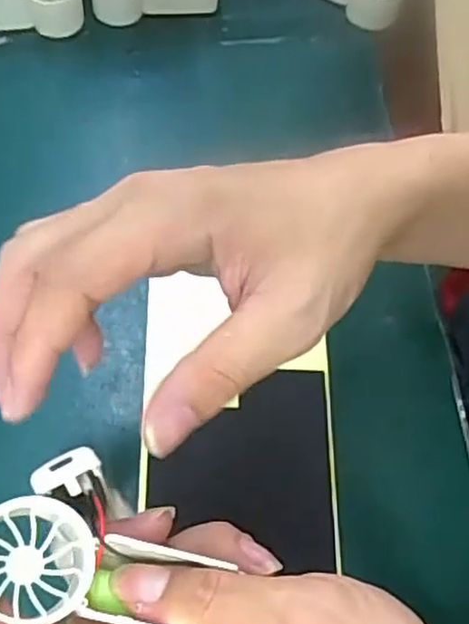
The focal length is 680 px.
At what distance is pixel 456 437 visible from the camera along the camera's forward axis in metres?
0.393

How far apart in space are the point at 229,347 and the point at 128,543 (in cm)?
7.3

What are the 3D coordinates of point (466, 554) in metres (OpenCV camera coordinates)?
(0.126, 0.132, 0.369)

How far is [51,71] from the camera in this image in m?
0.498

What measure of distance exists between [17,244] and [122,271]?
49 millimetres

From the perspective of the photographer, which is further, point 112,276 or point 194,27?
point 194,27

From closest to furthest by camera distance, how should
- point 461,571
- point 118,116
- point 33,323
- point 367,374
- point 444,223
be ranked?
point 33,323, point 444,223, point 461,571, point 367,374, point 118,116

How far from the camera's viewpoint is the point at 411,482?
1.276 feet

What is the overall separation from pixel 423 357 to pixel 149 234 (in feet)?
0.815

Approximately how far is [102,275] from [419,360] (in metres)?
0.256

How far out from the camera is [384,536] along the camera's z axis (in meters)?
0.379

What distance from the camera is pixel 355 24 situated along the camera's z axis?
1.738 feet

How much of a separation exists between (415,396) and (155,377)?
0.550ft

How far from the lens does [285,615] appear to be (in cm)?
19.6

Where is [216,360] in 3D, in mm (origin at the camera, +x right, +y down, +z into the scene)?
(-6, 15, 216)

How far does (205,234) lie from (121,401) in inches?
7.80

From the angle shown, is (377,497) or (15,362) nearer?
(15,362)

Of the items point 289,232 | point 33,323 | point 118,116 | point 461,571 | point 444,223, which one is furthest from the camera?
point 118,116

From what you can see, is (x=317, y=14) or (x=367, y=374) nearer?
(x=367, y=374)

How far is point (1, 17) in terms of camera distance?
49.3cm

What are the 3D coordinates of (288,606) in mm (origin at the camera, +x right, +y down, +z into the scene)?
(16, 88, 198)

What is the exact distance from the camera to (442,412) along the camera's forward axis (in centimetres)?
39.7

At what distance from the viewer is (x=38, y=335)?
201 millimetres
